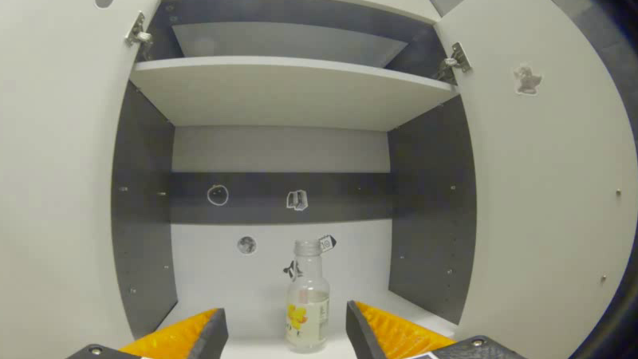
If you stretched a string from point (297, 159) straight to point (479, 219), how long would it be? (Unit: mm) -> 379 mm
What's the 3D distance point (452, 134) to point (194, 10)? (Unit: mm) -> 486 mm
If you measured straight from point (332, 67) to point (441, 340) with a ruler, what would you get? (Unit: mm) -> 328 mm
Depth of point (194, 10) from the viewer? (Unit: mm) -> 290 mm
